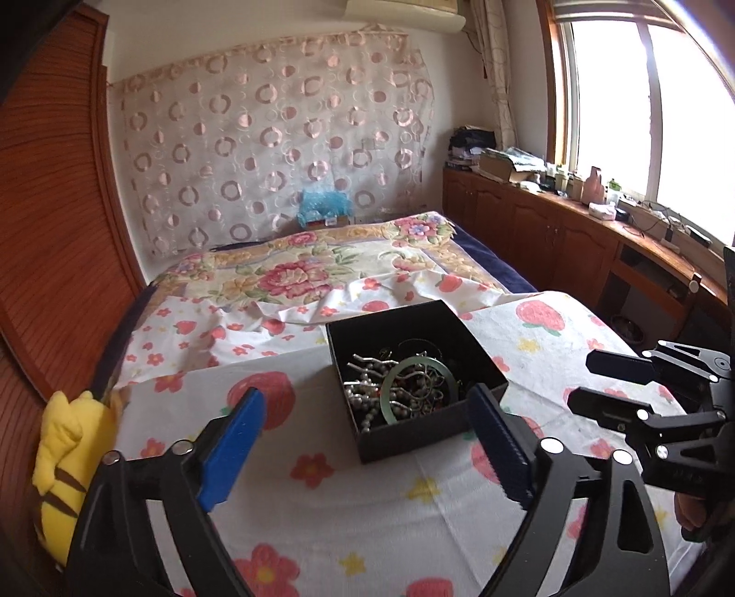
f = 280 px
* **distance camera to pixel [255, 109]:** 1.40m.
* **pixel [291, 473] range from camera:** 0.20m.
* **camera depth of the bed sheet seen at [321, 514]:** 0.17m.
* **pixel [373, 204] behind pixel [375, 254] (depth):** 0.85m.
* **sensor-to-pixel [384, 273] distance:** 1.03m.
* **pixel [572, 143] depth from viewpoint:** 1.29m.
